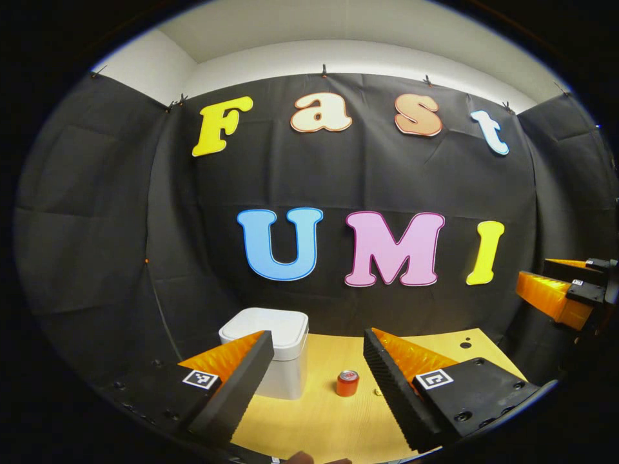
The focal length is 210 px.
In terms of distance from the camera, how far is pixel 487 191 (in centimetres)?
57.6

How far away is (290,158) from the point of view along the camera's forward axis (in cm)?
72.4

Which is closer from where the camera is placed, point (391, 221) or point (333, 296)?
point (391, 221)

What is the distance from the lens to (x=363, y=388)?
0.46m

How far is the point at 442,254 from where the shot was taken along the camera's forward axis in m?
0.66

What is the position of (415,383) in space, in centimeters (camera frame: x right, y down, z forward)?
(4.8, 7.9, 6.0)

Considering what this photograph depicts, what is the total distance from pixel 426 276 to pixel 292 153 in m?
0.73

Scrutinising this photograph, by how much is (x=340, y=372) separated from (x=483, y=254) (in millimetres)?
764

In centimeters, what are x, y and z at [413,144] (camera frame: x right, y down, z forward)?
(38.3, -38.1, 63.8)

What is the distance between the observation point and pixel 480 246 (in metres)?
0.61

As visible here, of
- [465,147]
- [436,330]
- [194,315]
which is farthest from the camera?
[194,315]

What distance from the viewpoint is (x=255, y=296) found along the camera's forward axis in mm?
859

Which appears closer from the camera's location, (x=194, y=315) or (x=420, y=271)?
(x=420, y=271)

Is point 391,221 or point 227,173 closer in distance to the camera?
point 391,221

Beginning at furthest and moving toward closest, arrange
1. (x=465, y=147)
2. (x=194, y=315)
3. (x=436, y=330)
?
1. (x=194, y=315)
2. (x=436, y=330)
3. (x=465, y=147)

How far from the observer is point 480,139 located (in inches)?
22.00

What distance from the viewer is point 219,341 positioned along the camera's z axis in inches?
35.24

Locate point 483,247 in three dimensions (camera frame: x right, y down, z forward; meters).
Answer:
(0.695, 0.064, 0.606)

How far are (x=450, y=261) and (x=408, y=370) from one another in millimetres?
755

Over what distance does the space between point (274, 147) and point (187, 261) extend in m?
0.69

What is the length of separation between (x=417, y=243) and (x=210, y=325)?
3.468 ft

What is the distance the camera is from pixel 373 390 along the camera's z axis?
1.456 feet

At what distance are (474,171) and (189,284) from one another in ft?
4.50
